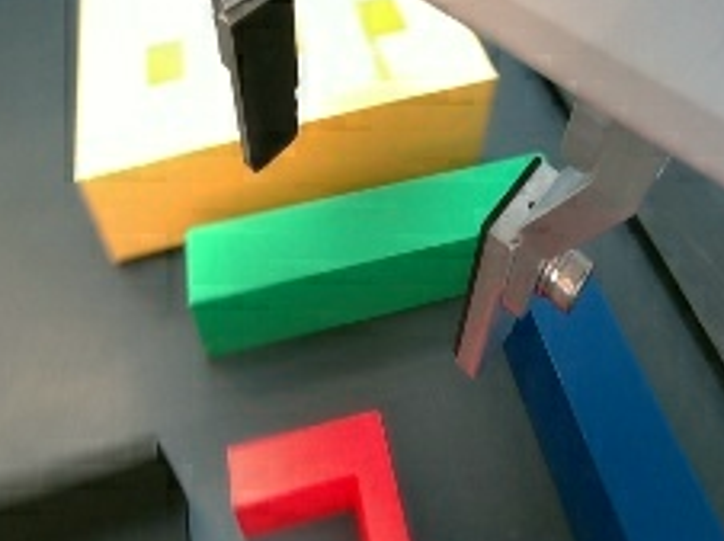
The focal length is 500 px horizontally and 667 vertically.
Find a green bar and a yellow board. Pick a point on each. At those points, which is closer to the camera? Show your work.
Green bar: pixel (302, 270), depth ≈ 24.4 cm
Yellow board: pixel (392, 88), depth ≈ 27.6 cm
Compare the depths: 24.4 < 27.6
Closer: green bar
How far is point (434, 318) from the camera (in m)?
0.276
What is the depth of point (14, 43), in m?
0.390
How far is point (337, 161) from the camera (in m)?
0.288
